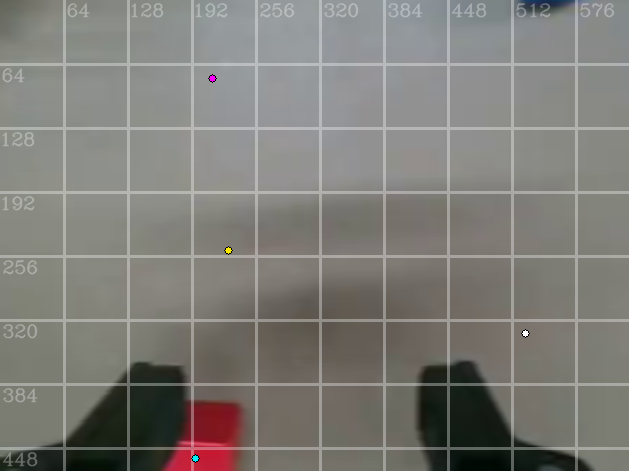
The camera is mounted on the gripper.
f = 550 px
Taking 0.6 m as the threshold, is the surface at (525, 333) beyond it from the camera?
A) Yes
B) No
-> B)
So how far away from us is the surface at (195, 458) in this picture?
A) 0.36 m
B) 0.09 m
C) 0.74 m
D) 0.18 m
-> A)
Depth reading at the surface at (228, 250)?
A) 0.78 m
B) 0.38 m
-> B)
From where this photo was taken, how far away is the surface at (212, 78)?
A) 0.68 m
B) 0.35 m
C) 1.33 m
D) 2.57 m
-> B)
